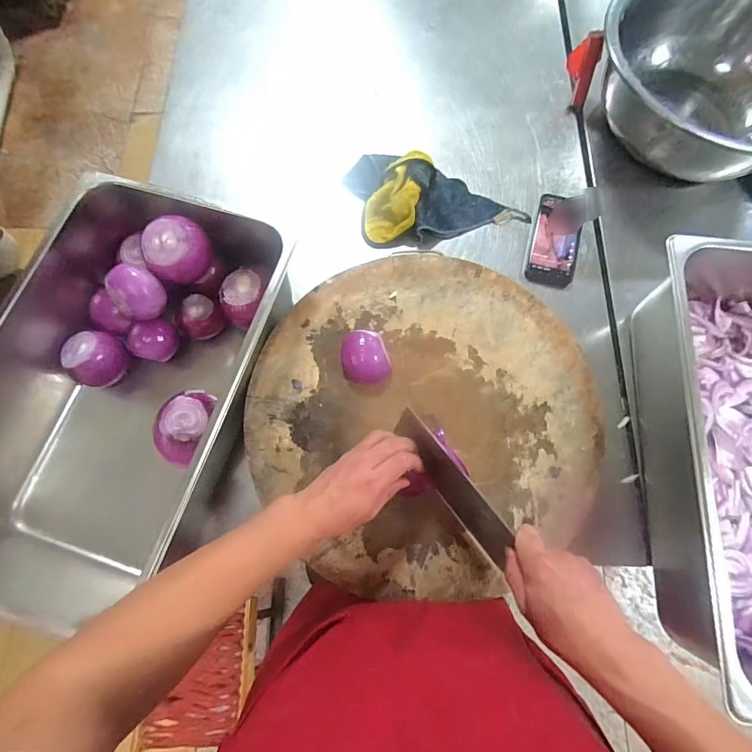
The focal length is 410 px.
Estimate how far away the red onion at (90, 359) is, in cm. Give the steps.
Edge pixels: (59, 359), (129, 359)
Real span across the line of sight ~ 10.4 cm
Span in pixels = 129 - 59 = 70 px
Distance from the camera = focal length * real span / span in pixels = 410 * 10.4 / 70 = 60.9 cm
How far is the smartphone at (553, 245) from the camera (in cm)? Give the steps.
Edge pixels: (564, 197), (545, 286)
Real span across the line of sight ~ 15.6 cm
Span in pixels = sqrt((564 - 545)**2 + (286 - 197)**2) = 91 px
Distance from the camera = focal length * real span / span in pixels = 410 * 15.6 / 91 = 70.3 cm
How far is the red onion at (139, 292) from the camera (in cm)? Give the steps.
Edge pixels: (106, 292), (166, 292)
Real span across the line of sight ~ 8.4 cm
Span in pixels = 166 - 106 = 60 px
Distance from the camera = focal length * real span / span in pixels = 410 * 8.4 / 60 = 57.4 cm
